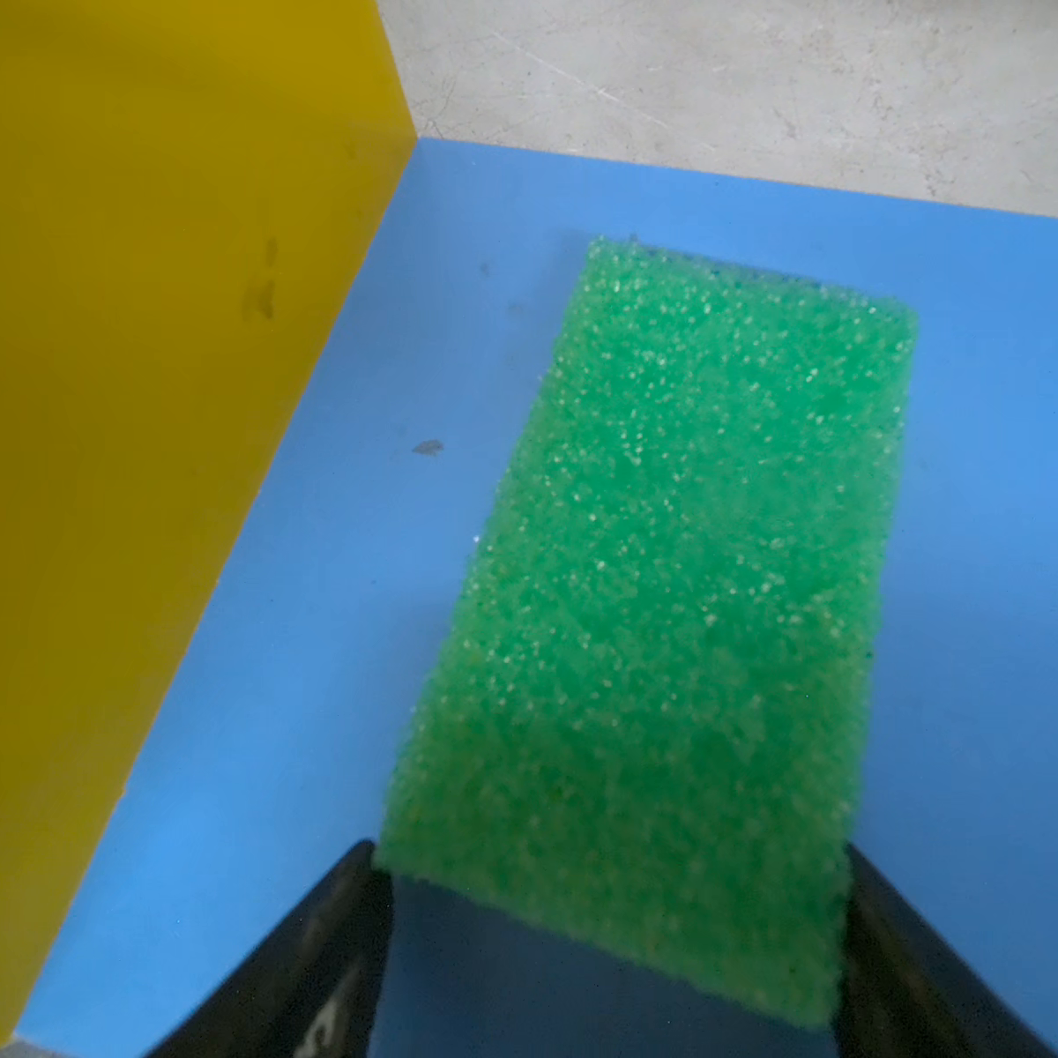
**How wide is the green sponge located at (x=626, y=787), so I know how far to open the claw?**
6 centimeters

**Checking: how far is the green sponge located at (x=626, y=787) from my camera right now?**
9 centimeters

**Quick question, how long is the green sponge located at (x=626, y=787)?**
11 centimeters

